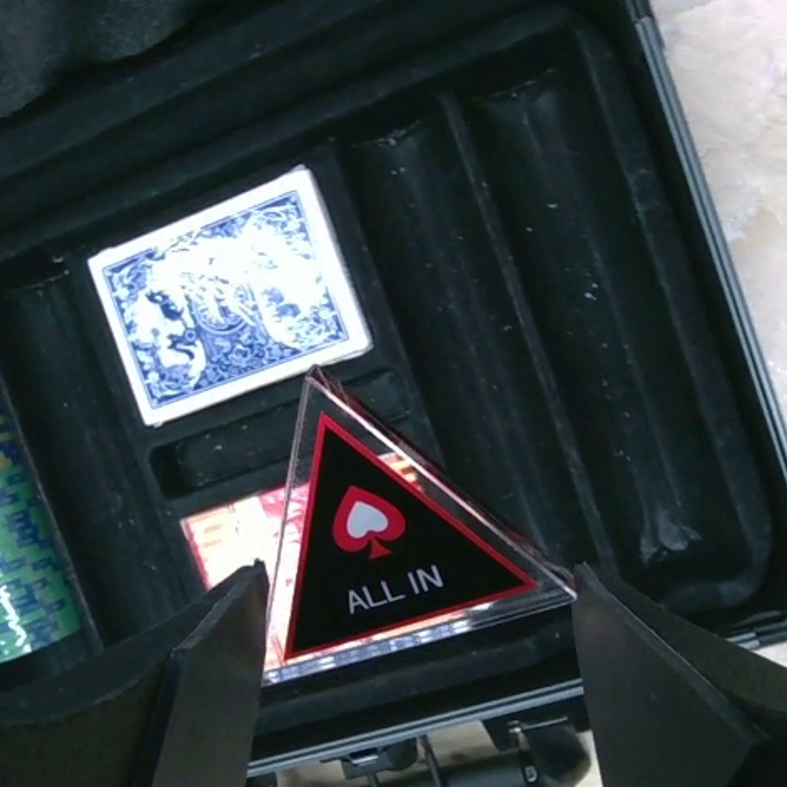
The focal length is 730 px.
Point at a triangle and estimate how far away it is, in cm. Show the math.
Location: (405, 568)
Opposite edges: (365, 408), (427, 641)
Apparent size = sqrt((427 - 365)^2 + (641 - 408)^2) = 241 px
Real size ≈ 5.0 cm
Distance = focal length * real size / apparent size = 730 * 5.0 / 241 = 15.1 cm
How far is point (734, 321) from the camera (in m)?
0.210
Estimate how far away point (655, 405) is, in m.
0.254
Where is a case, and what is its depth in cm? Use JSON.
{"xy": [468, 102], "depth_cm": 24.1}
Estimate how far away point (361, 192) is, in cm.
25.3
